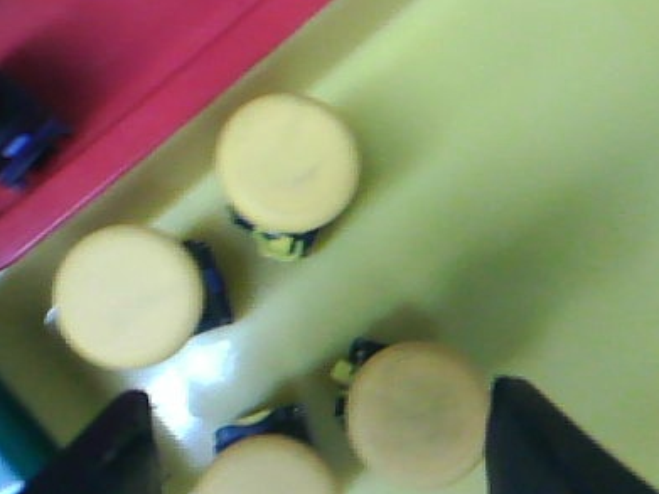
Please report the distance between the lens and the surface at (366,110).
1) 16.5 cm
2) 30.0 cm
2
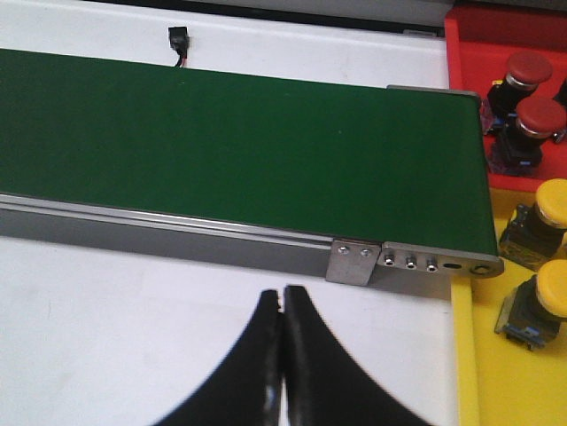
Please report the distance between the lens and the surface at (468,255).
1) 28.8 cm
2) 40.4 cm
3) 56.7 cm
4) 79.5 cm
1
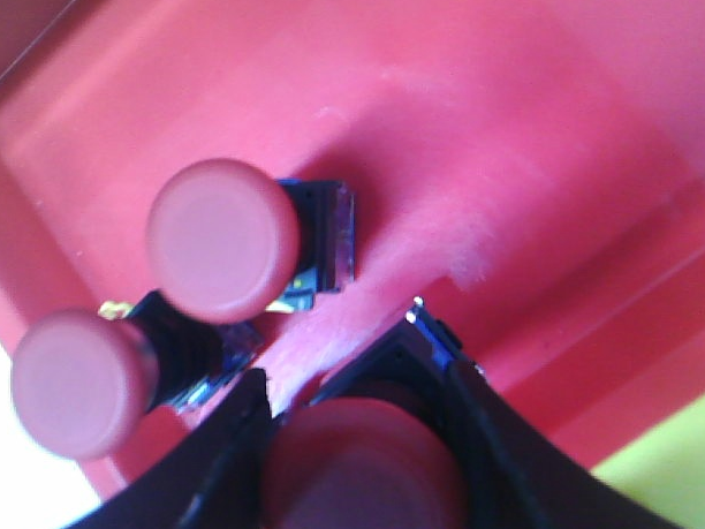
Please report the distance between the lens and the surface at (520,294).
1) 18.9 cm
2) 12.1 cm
1
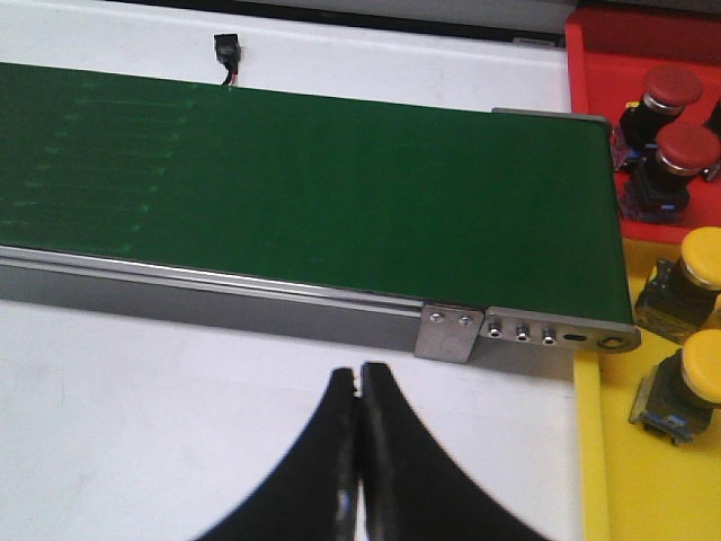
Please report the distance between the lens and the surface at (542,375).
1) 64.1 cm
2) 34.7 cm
2
